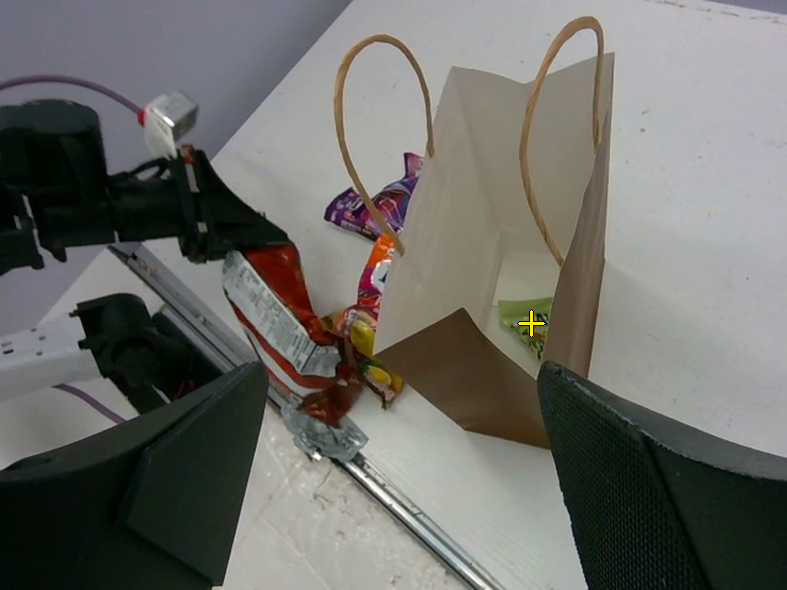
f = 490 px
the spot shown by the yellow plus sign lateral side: Right
